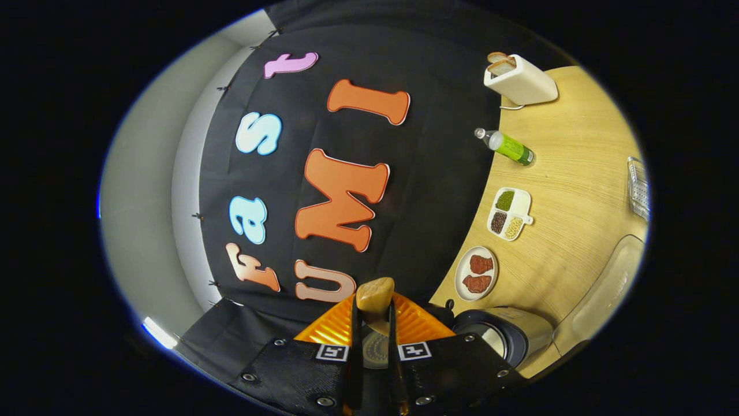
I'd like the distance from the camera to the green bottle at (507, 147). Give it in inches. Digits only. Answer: 14.1
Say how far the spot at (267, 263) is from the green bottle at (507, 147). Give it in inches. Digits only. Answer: 41.5
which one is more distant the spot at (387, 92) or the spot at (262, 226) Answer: spot at (262, 226)
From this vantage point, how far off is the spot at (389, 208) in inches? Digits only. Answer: 26.6
